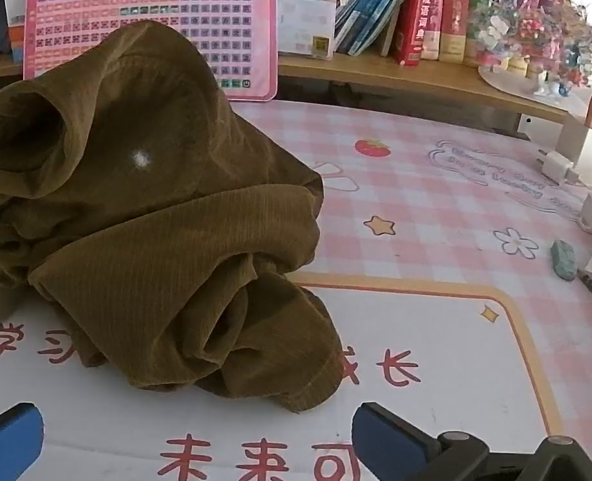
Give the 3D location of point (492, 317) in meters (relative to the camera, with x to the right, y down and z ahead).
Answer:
(0.137, 0.048, 0.309)

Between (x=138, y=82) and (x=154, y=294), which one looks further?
(x=138, y=82)

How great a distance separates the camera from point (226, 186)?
0.244 meters

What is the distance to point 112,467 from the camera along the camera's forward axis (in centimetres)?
19.4

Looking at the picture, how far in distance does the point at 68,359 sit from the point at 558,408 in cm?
29.4

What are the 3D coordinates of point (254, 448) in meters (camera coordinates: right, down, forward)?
(-0.017, 0.099, 0.214)

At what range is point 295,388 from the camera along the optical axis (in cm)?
21.6

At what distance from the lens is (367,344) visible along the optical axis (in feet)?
0.908

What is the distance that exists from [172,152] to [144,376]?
10.8cm

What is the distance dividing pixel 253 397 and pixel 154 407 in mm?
54

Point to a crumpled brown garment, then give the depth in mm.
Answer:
[141, 244], 216 mm

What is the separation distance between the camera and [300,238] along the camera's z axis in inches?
9.65

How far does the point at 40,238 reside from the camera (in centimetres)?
23.7

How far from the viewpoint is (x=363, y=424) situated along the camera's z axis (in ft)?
0.399

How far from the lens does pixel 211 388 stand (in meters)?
0.223

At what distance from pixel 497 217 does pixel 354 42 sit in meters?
0.328

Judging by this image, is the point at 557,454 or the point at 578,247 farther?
the point at 578,247

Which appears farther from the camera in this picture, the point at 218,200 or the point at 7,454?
the point at 218,200
